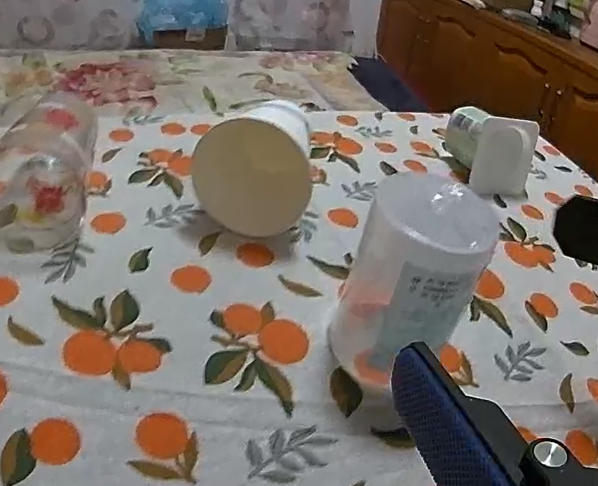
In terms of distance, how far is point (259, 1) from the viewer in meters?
2.03

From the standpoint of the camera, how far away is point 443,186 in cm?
21.1

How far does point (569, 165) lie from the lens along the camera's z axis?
1.551 feet

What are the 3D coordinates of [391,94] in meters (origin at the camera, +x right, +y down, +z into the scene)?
(0.271, -0.408, 1.351)

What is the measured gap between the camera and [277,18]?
82.19 inches

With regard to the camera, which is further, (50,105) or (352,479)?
(50,105)

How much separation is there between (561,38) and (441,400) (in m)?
1.84

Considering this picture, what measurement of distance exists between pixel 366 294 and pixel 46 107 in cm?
21.5

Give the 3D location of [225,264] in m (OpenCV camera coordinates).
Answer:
(-0.040, 0.012, 0.272)

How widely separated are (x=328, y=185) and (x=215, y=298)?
0.471 feet

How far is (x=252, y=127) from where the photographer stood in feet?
0.86

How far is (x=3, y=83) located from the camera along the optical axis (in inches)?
41.02

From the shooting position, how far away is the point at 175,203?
309 mm

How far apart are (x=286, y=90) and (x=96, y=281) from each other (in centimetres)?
112.2

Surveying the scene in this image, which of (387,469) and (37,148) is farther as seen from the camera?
(37,148)

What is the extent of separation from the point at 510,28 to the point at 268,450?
175.6cm

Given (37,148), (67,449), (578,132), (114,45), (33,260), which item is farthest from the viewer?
(114,45)

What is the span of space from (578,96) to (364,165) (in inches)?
51.85

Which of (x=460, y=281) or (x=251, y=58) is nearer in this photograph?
(x=460, y=281)

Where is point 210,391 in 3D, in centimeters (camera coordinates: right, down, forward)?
(-3.6, 6.4, 20.5)

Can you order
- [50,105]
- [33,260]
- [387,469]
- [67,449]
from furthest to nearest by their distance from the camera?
[50,105], [33,260], [387,469], [67,449]

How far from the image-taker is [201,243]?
0.28 metres

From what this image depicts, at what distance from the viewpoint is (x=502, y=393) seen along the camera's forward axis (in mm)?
230
